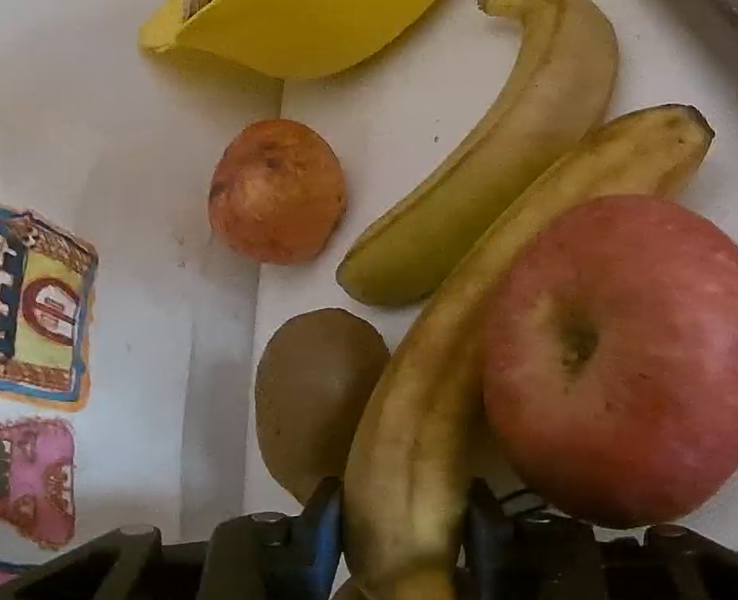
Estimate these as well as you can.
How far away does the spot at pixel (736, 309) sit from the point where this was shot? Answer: 8.8 centimeters
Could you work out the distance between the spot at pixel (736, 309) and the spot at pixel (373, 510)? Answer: 8.0 centimeters
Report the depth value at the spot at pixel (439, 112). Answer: 25.2 centimeters
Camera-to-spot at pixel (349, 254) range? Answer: 21.7 centimeters
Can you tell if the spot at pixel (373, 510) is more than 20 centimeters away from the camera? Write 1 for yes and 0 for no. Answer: 0
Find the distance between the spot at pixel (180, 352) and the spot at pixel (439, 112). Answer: 15.6 centimeters
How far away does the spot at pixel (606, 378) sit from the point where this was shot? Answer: 10.1 centimeters
